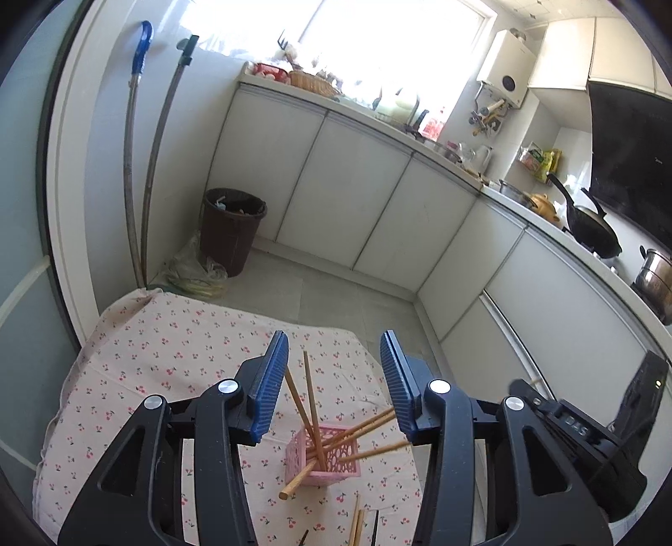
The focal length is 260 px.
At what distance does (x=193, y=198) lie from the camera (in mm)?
945

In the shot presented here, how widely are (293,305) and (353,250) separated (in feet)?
1.341

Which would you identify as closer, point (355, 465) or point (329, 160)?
point (355, 465)

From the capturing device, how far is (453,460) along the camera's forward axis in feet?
0.150

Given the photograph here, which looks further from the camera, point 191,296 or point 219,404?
point 191,296

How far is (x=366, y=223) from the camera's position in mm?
1184

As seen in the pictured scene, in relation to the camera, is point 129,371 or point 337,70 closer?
point 129,371

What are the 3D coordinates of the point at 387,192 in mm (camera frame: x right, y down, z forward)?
(232, -366, 1104)

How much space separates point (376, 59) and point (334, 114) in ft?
2.673

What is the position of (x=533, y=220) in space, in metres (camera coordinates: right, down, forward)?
(0.723, -0.196, 0.733)

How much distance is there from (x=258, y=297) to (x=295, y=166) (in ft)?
1.860

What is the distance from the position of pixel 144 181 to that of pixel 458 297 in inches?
49.27

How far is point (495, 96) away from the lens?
3.941ft

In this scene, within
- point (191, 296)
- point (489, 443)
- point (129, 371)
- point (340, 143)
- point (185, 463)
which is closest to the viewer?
point (489, 443)

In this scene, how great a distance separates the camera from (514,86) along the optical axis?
105.5cm

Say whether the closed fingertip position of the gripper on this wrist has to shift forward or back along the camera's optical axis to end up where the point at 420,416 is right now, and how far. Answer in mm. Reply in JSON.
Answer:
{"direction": "back", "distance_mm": 63}

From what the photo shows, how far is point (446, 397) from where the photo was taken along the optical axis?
0.225 ft

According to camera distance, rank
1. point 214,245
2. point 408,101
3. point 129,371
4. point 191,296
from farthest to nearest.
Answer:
point 408,101, point 214,245, point 191,296, point 129,371

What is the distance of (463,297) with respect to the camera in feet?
3.413

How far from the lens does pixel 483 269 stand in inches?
37.96

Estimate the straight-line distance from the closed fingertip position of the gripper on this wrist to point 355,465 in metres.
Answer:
0.253

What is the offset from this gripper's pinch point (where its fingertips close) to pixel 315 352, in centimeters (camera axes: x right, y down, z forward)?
(-4.4, 13.1, 40.2)

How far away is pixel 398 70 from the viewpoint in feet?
4.071

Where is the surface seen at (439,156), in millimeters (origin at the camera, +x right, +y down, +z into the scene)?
(461, -522, 1005)

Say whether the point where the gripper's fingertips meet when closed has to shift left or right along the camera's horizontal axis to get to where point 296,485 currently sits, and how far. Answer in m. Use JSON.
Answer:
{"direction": "left", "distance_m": 0.036}

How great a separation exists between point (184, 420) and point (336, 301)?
1.148 metres

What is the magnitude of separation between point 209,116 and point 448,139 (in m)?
1.430
